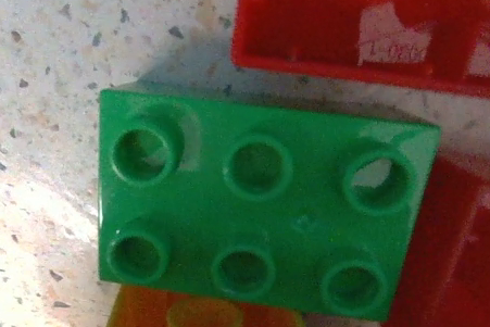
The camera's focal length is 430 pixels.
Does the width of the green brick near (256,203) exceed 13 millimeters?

Yes

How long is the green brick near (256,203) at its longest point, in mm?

I'd say 47 millimeters.

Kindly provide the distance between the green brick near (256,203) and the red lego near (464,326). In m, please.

It's about 0.036 meters.

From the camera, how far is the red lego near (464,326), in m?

0.062 meters or so.

